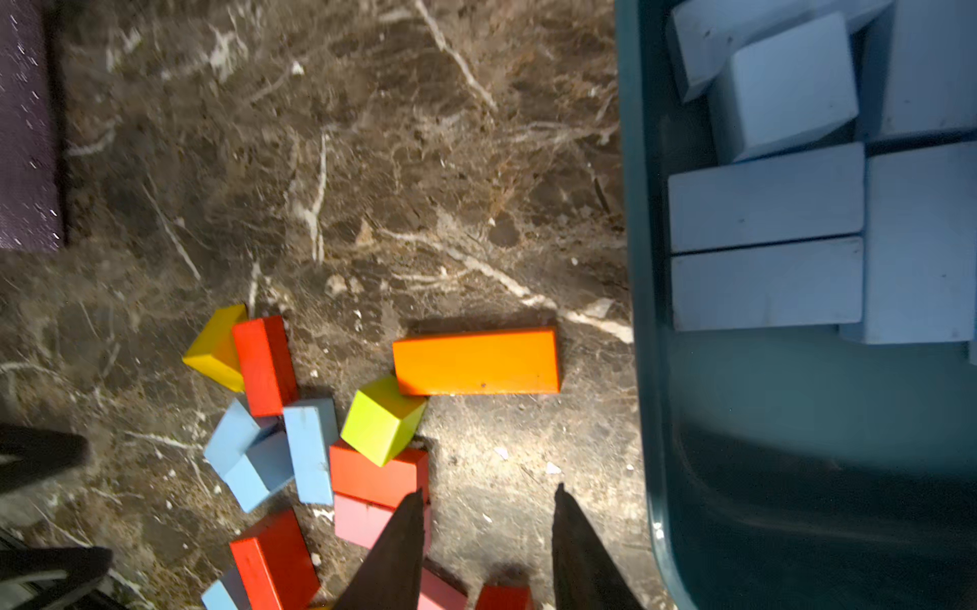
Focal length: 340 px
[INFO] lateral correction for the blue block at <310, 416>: left
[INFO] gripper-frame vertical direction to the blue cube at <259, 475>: down
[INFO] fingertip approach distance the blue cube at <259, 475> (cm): 8.5
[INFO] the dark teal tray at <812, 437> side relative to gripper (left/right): right
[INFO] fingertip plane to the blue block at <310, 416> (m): 0.100
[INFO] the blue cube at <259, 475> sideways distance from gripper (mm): left 142
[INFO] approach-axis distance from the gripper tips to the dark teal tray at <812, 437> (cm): 4.5
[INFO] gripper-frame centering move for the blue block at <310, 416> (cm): left 10.9 / down 6.0
